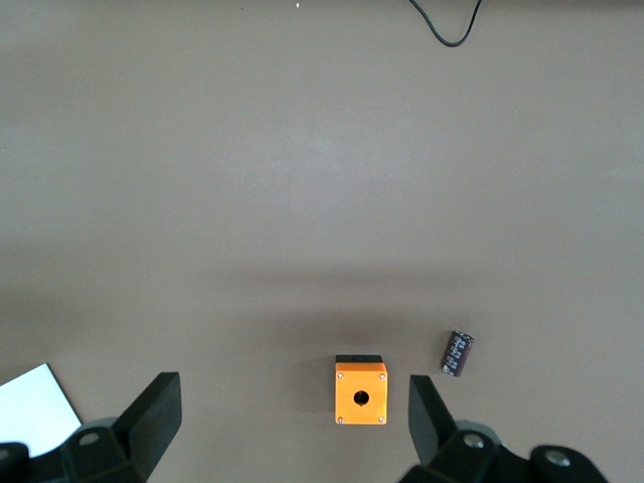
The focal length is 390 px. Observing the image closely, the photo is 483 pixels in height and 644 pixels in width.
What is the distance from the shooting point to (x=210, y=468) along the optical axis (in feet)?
2.053

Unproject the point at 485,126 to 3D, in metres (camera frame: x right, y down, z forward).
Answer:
(0.235, -0.171, 0.566)

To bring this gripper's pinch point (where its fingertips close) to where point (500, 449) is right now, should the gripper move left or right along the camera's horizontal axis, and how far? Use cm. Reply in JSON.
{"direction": "right", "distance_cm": 5.9}

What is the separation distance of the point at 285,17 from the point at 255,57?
0.234 feet

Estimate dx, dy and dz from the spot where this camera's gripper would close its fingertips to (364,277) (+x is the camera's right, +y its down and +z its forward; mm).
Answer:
(72, -8, 427)

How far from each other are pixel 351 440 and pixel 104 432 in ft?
1.892

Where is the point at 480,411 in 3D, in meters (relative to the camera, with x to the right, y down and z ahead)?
(0.245, 0.264, 0.608)

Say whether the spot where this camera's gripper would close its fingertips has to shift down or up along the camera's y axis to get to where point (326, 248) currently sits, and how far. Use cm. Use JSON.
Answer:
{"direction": "up", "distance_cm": 5.2}

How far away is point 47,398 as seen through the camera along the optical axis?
0.586 m

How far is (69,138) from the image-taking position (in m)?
0.578

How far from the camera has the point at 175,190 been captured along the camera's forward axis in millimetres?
583

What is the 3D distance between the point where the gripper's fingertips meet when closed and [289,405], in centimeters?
49.2

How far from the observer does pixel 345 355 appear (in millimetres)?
603

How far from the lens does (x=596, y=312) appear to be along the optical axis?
590 millimetres

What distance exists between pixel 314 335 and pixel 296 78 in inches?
15.12

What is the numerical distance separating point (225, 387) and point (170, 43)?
526 mm

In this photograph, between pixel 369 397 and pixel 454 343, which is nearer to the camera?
pixel 369 397

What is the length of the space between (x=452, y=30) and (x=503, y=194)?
24.8 centimetres

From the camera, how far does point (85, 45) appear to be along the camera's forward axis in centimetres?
56.5

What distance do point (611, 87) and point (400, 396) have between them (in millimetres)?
554

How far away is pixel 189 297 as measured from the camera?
1.965 ft

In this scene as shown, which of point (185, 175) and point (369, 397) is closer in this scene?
point (369, 397)

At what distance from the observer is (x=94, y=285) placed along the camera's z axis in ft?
1.968

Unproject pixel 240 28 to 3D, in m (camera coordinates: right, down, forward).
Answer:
(-0.121, -0.310, 0.559)
